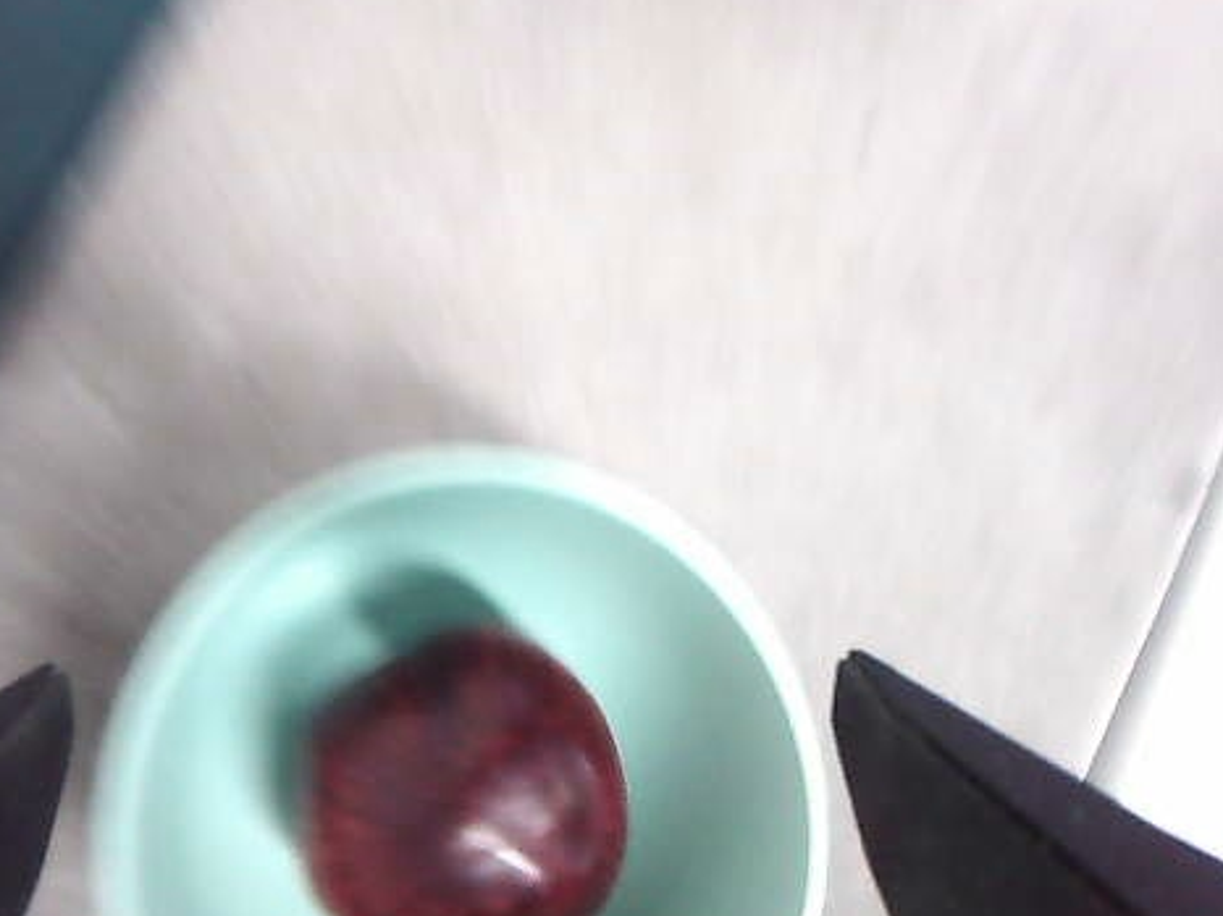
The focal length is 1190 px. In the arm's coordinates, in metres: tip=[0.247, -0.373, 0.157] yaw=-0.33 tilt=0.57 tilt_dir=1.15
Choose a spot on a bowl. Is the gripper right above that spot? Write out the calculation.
Bowl: pixel (376, 555)
Going straight down, the gripper lands at: (435, 678)
Gap right in the picture ≈ -0.010 m
Gap up in the picture ≈ 0.024 m
Picture right, in the arm's axes = (cos(yaw), sin(yaw)) = (cos(-0.33), sin(-0.33)) = (0.946, -0.324)
Picture up, in the arm's axes = (-sin(yaw), cos(yaw)) = (0.324, 0.946)
Move = gap right * picture right + gap up * picture up = -0.010 * (0.946, -0.324) + 0.024 * (0.324, 0.946) = (-0.002, 0.026) m
Target = tip + move = (0.247, -0.373) + (-0.002, 0.026) = (0.245, -0.347) m
Length of the move = sqrt((-0.002)^2 + 0.026^2) = 0.026 m
Lined up (within 0.02 m)? 0.026 >= 0.02, so no
